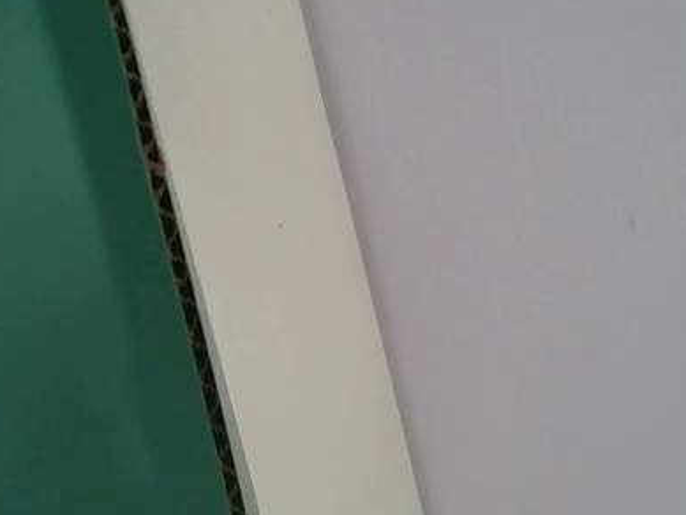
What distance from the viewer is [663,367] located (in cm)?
46.0

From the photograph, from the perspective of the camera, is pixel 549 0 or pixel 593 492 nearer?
pixel 549 0

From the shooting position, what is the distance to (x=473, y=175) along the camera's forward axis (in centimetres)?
46.9

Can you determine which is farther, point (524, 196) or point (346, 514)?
point (524, 196)

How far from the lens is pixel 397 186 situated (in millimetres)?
489

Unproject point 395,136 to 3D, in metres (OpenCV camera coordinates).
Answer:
(0.034, -0.080, 0.479)

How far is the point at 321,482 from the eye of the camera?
39.2 centimetres

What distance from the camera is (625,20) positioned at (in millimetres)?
415

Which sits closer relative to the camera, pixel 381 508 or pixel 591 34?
pixel 591 34

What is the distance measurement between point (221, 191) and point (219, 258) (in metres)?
0.035

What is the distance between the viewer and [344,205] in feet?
1.598

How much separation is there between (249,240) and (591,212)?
8.70 inches

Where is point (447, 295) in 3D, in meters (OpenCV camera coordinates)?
(0.072, 0.028, 0.499)

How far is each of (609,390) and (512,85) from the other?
0.211 meters

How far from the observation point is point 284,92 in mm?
426

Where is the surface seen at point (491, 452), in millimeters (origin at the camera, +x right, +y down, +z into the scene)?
(110, 147, 523)

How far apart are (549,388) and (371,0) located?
28.6cm

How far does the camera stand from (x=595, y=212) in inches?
17.67

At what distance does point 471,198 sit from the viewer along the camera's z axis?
473 millimetres

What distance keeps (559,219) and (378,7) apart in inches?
6.99

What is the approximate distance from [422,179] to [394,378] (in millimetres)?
155
